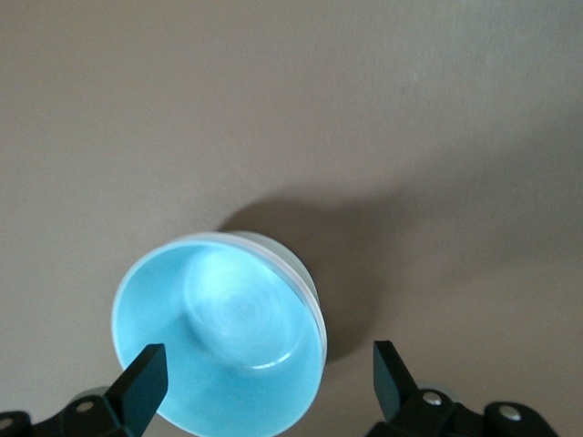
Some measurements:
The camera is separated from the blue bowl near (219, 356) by 22.9 cm.
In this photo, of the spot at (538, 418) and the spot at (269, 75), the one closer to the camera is the spot at (538, 418).
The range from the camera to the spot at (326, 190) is 20.7 cm.
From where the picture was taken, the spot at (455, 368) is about 21.1 cm away.
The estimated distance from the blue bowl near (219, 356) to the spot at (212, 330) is 1.8 cm.
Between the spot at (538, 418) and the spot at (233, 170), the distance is 18.1 cm.
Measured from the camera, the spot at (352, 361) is 22.3 cm away.
